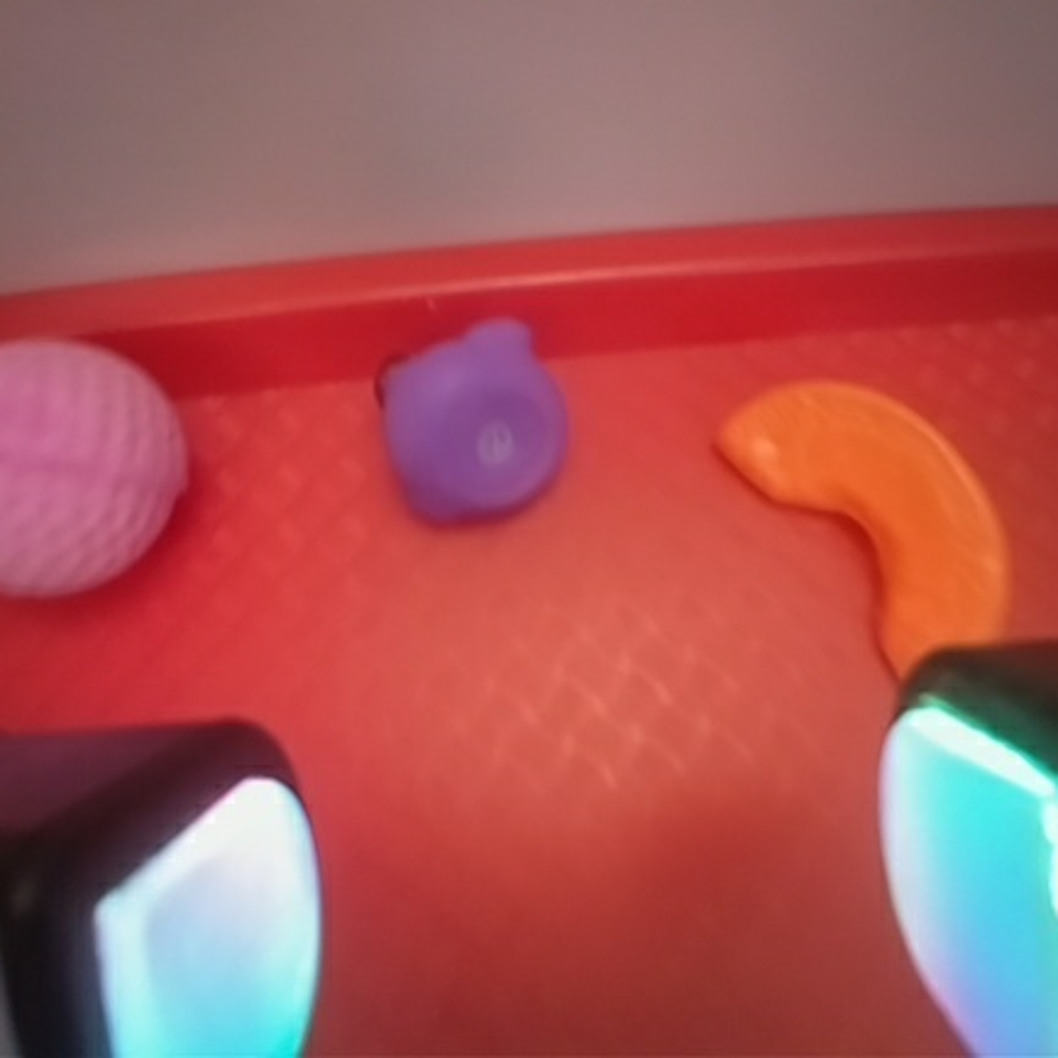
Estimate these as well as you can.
Edge to edge, the purple toy spans 3.1 cm.
